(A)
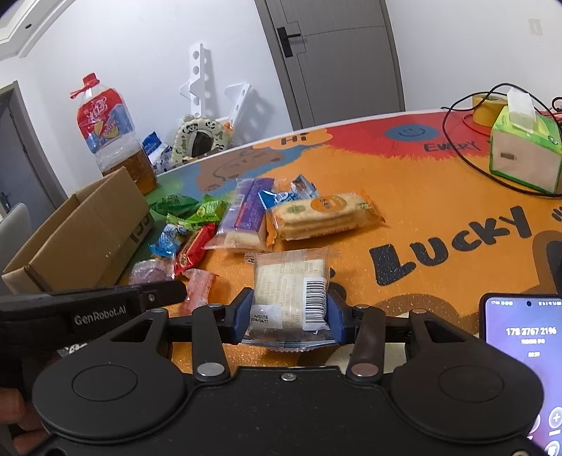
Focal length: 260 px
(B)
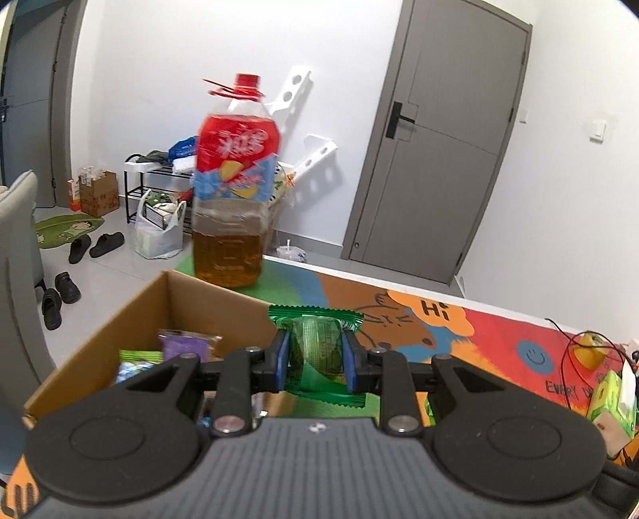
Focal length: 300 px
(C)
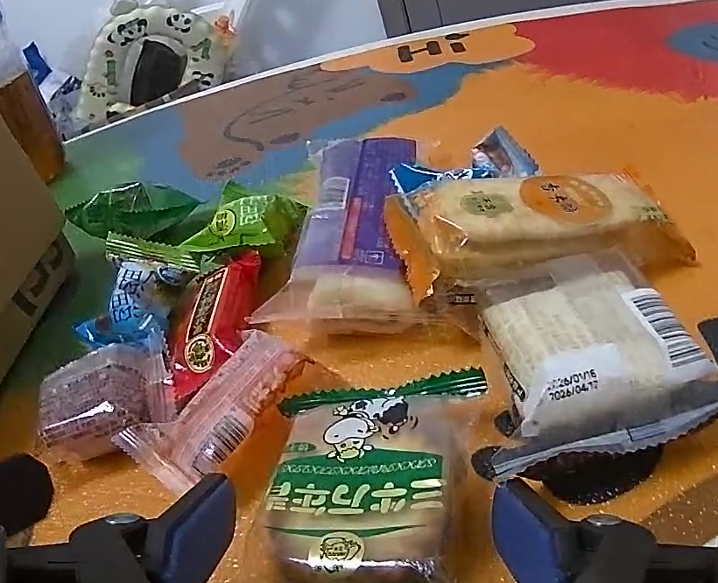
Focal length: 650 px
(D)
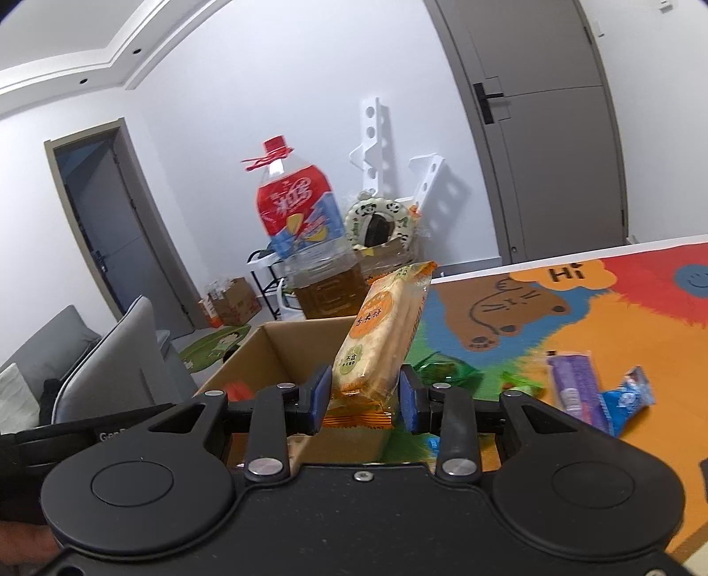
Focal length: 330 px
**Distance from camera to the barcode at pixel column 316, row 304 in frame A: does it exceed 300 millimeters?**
No

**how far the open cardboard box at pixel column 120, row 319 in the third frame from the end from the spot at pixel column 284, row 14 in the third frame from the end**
1879 millimeters

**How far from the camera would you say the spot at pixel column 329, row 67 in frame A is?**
1522 millimeters

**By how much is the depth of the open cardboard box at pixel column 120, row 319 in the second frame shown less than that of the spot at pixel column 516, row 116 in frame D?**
1211 millimeters

